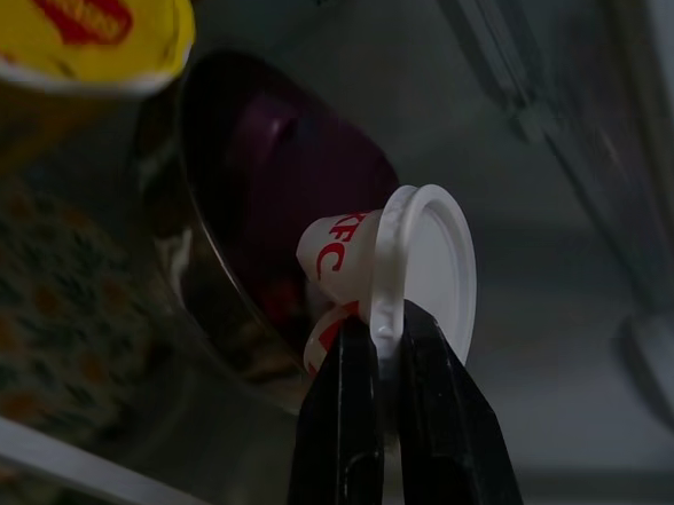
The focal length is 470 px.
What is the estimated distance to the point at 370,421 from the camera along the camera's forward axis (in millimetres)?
70

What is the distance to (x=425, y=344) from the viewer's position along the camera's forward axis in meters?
0.084

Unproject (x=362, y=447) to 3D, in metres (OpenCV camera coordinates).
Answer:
(0.004, 0.027, 0.066)

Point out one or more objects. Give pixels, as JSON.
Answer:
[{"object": "white KFC cup", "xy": [424, 259]}, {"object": "dark purple bowl", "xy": [282, 166]}]

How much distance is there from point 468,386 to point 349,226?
0.169 feet

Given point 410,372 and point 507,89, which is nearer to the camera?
point 410,372

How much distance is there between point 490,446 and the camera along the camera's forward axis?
0.069 meters

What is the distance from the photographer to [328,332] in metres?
0.111

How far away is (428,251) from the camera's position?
0.424 ft

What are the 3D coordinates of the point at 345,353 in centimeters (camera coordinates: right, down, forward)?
(0.2, 1.8, 8.2)

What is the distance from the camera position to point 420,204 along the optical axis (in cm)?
10.7

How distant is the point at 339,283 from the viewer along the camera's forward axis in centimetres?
10.8

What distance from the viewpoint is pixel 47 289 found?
0.314 metres

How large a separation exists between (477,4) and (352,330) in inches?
10.99

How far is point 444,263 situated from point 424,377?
0.211 feet
